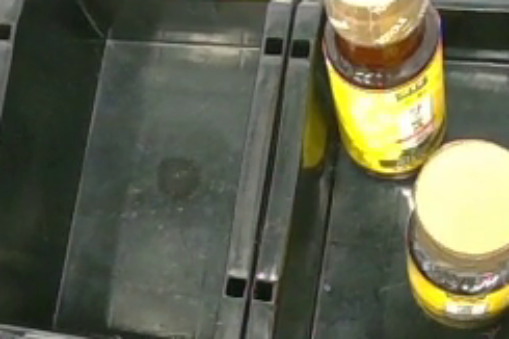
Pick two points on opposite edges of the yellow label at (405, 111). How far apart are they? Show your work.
Real size ≈ 3.7 cm
Edge pixels: (341, 123), (443, 105)
Size in pixels = √((443 − 341)² + (123 − 105)²) = 104 px
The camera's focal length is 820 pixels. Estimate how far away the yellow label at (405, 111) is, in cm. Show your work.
Depth = focal length × real size / size in pixels = 820 × 3.7 / 104 = 29.2 cm
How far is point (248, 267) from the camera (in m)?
0.284
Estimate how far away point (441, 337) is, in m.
0.340
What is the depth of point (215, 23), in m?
0.365
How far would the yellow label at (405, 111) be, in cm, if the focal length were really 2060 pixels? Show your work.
Depth = focal length × real size / size in pixels = 2060 × 3.7 / 104 = 73.3 cm
